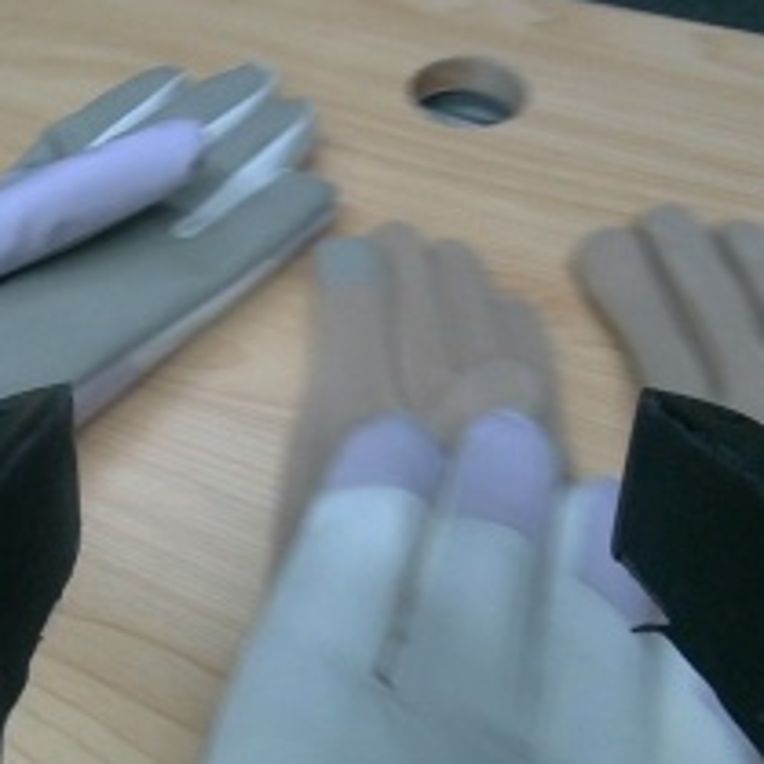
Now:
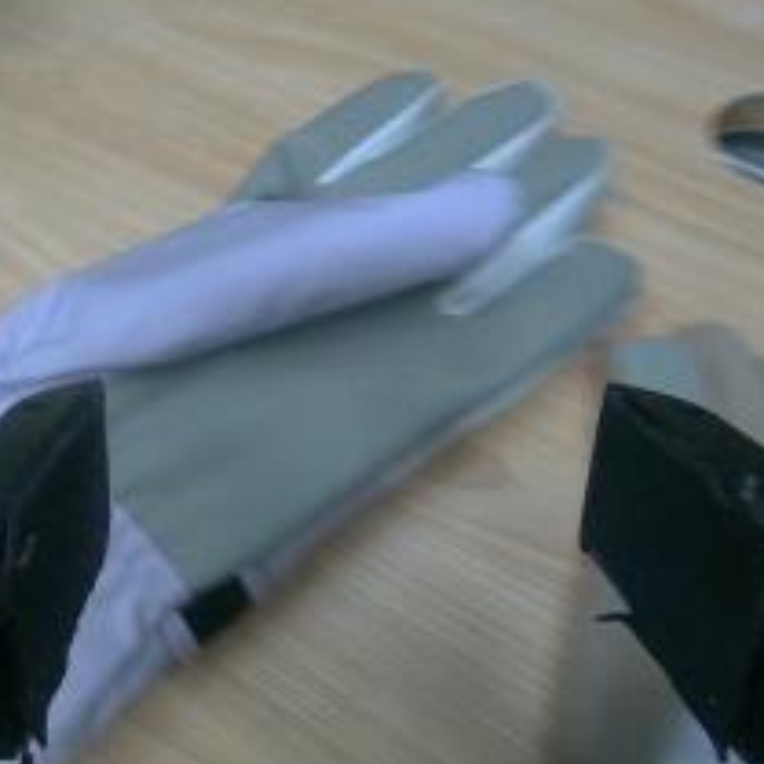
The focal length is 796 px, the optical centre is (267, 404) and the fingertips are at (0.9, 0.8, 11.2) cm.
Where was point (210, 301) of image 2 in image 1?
out of view
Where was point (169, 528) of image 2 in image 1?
out of view
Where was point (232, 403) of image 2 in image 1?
[8, 318]
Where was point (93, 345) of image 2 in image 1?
out of view
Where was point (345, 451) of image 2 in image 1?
[94, 340]
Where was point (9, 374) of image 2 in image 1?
out of view
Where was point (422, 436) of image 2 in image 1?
[160, 327]
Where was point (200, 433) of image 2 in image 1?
out of view
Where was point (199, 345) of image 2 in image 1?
out of view
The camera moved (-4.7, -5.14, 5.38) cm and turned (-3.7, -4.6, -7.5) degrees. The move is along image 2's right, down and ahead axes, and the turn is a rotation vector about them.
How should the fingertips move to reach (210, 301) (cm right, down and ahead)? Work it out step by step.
In image 1: out of view, so can't triangulate
Estimated depth ≈ 18.7 cm
Right of the camera = (x - centre x) · depth / focal length = (210 - 267) · 18.7 / 796 = -1.3 cm
Down from the camera = (y - centre y) · depth / focal length = (301 - 404) · 18.7 / 796 = -2.4 cm
From the fingertips = (right, down, depth) - fingertips = (-1.3, -2.4, 18.7) - (0.9, 0.8, 11.2) = (-2.2, -3.2, 7.5) cm
Between the fingers? no
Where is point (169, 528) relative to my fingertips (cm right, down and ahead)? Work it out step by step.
In image 1: out of view, so can't triangulate
Estimated depth ≈ 17.7 cm
Right of the camera = (x - centre x) · depth / focal length = (169 - 267) · 17.7 / 796 = -2.2 cm
Down from the camera = (y - centre y) · depth / focal length = (528 - 404) · 17.7 / 796 = 2.8 cm
From the fingertips = (right, down, depth) - fingertips = (-2.2, 2.8, 17.7) - (0.9, 0.8, 11.2) = (-3.1, 2.0, 6.5) cm
Between the fingers? no
